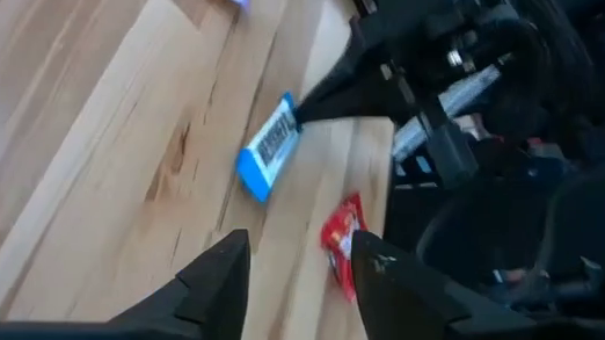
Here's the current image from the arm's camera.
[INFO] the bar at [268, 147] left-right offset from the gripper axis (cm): 1.2 to the left
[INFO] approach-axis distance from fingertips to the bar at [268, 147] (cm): 14.8
